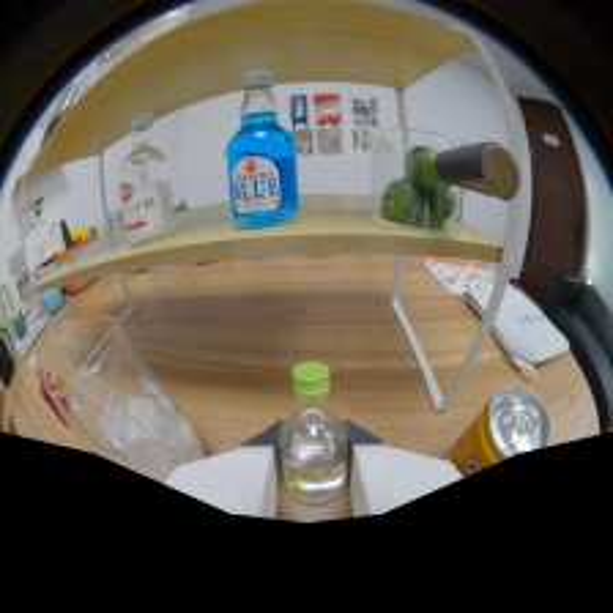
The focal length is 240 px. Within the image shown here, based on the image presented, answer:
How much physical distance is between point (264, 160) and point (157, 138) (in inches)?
75.04

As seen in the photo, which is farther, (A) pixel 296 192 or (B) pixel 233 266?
(B) pixel 233 266

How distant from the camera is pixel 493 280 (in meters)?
0.412

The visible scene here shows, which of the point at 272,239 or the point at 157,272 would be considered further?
the point at 157,272

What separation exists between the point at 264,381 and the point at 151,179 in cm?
20.7

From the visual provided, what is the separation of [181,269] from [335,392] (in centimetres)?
49.0

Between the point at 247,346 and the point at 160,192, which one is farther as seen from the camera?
the point at 247,346

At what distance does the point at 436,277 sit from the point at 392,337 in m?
0.229

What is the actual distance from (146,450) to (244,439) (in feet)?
0.349

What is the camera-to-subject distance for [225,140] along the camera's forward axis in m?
1.495

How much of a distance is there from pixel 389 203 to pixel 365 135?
6.232ft

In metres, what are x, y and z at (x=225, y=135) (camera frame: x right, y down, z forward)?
(-0.653, -1.398, 1.468)

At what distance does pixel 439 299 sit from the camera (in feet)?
1.161

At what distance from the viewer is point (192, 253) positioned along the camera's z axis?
0.111 meters

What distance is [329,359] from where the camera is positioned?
25.8 centimetres

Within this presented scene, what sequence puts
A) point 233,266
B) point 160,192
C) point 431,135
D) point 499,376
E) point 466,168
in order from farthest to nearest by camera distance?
point 233,266, point 499,376, point 160,192, point 431,135, point 466,168

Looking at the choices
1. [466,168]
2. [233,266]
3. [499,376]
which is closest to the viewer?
[466,168]

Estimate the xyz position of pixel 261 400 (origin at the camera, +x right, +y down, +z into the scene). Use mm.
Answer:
(-43, 88, 213)

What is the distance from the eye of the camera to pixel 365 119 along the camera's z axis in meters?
1.370

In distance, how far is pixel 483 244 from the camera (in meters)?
0.101

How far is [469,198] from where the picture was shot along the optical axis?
5.300 ft

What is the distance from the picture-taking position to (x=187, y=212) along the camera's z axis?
0.245 m

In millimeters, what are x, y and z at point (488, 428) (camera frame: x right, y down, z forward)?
(88, 58, 78)
